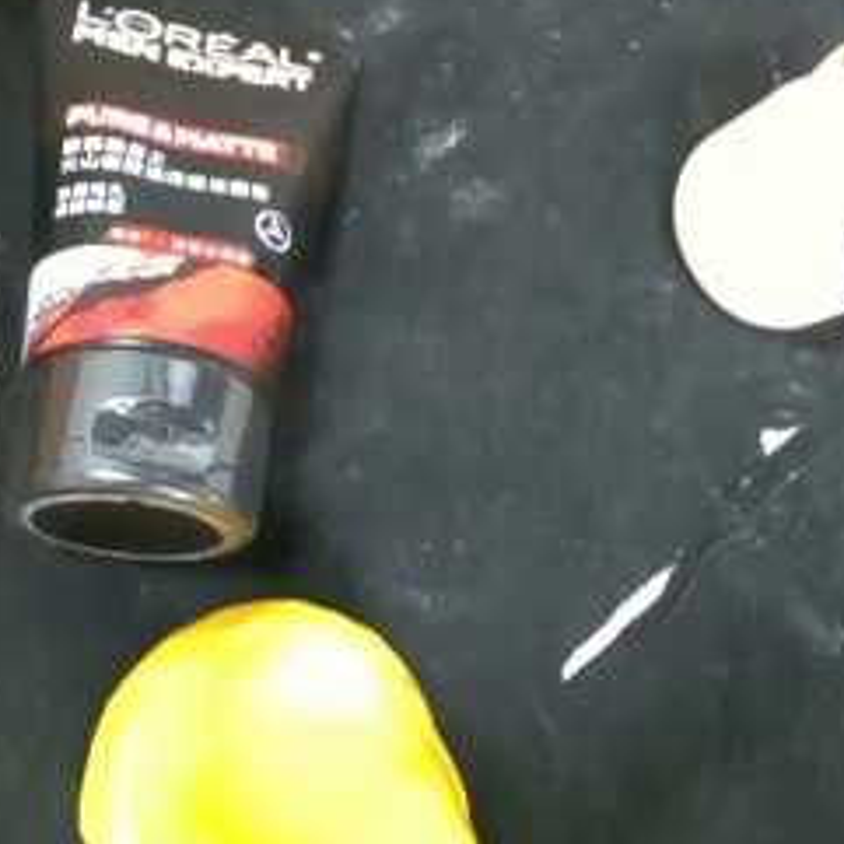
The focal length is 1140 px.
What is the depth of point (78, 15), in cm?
25.7
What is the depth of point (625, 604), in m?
0.266
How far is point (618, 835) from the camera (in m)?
0.253
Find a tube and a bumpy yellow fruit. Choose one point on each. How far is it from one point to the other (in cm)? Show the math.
Tube: at (197, 113), depth ≈ 24.5 cm
Bumpy yellow fruit: at (274, 793), depth ≈ 17.7 cm
Gap across the image ≈ 11.9 cm
Depth gap = 24.5 - 17.7 = 6.8 cm
Total distance = √(gap across the image² + depth gap²) = √(11.9² + 6.8²) = 13.7 cm
